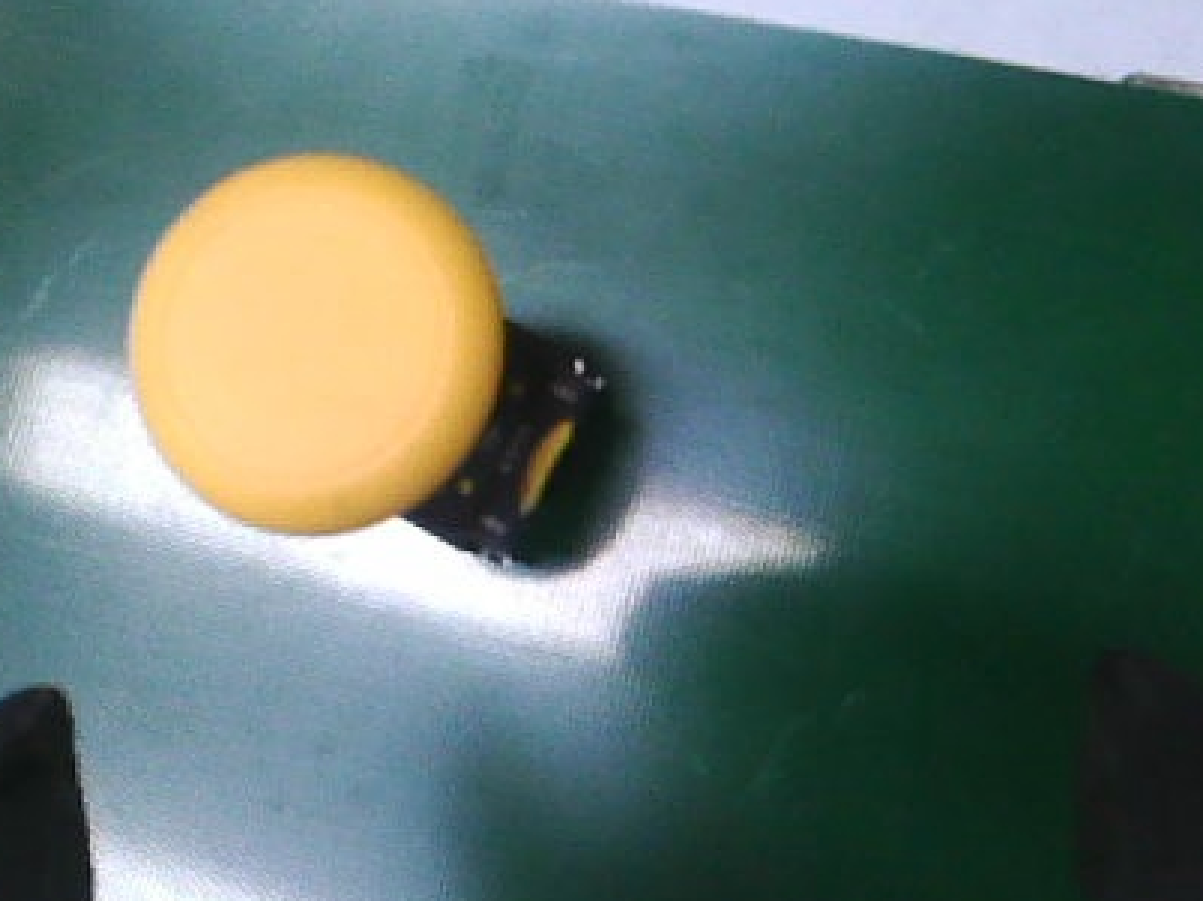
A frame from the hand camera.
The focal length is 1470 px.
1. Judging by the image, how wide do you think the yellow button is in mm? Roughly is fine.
About 37 mm, judging by the image.
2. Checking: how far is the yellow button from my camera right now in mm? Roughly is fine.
142 mm or so.
